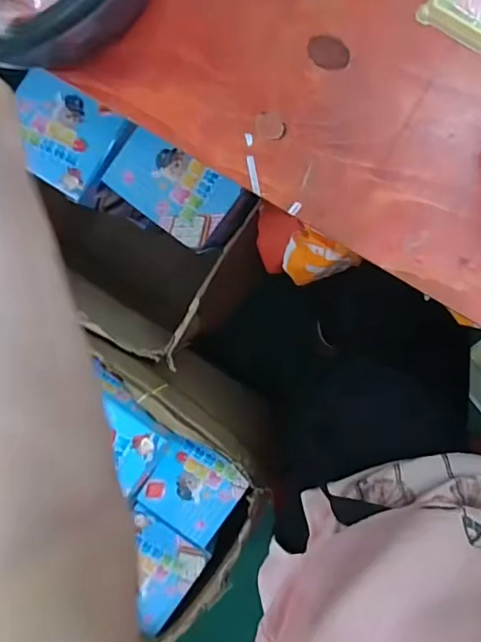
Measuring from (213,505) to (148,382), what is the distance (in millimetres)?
220

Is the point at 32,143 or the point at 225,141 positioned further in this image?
the point at 32,143

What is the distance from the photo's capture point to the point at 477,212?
1.101ft

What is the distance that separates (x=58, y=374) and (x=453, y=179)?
287mm

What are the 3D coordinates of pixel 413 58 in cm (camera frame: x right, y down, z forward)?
(12.7, -19.3, 33.8)

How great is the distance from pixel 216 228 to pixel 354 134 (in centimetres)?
33.0

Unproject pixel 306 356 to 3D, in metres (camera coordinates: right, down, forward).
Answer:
(0.125, 0.062, 0.909)

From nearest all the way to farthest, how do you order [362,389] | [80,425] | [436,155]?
1. [80,425]
2. [436,155]
3. [362,389]

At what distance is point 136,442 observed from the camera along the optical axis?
0.68m

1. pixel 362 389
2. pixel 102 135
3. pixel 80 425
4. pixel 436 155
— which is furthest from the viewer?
pixel 362 389

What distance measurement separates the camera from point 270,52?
356 millimetres

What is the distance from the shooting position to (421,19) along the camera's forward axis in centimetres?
33.1

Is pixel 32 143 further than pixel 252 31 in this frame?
Yes

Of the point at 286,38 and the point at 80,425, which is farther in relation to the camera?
the point at 286,38

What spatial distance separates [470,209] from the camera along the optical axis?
1.104 ft

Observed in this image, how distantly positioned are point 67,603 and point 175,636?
625 millimetres

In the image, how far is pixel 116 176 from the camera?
26.16 inches

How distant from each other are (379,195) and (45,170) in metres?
0.49

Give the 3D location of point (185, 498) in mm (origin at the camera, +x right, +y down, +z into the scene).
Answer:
(-79, 269, 814)

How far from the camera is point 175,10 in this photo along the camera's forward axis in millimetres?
369

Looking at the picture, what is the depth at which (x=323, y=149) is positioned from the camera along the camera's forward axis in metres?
0.35

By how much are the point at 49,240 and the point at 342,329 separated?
668 millimetres

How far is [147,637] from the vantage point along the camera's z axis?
84.9 centimetres
